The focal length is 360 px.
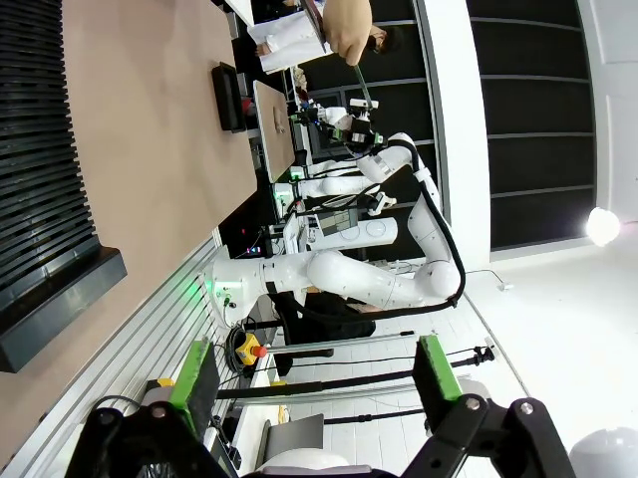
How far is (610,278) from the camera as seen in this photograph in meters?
3.85

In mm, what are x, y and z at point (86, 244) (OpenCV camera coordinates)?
(-226, 0, 301)

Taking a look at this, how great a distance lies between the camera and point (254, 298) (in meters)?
1.06

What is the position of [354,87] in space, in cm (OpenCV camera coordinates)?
(47.4, -207.9, 444.8)

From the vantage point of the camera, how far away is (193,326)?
88.0cm

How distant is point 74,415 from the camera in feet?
1.32

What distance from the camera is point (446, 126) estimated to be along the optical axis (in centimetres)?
440.5

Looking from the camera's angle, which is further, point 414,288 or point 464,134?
point 464,134

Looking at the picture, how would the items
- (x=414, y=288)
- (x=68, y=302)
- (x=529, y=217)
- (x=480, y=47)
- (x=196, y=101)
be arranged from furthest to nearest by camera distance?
(x=529, y=217) → (x=480, y=47) → (x=414, y=288) → (x=196, y=101) → (x=68, y=302)

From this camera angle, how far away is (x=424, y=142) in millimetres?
4700

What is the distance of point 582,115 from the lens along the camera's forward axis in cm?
424.0

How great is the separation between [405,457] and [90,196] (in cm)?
290.6

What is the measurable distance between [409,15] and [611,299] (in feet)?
14.77

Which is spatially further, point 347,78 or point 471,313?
point 347,78

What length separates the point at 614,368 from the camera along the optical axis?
2467mm

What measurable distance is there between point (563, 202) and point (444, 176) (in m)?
2.19

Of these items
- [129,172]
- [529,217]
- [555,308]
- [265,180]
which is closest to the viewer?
[129,172]

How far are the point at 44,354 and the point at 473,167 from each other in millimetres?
5078

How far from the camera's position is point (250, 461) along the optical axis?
91.6 centimetres

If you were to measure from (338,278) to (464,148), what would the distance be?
423.6 centimetres

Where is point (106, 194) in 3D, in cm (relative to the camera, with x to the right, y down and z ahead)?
(-25.7, -6.0, 38.2)

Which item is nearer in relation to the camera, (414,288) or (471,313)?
(414,288)

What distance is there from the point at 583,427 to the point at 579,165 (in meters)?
4.19
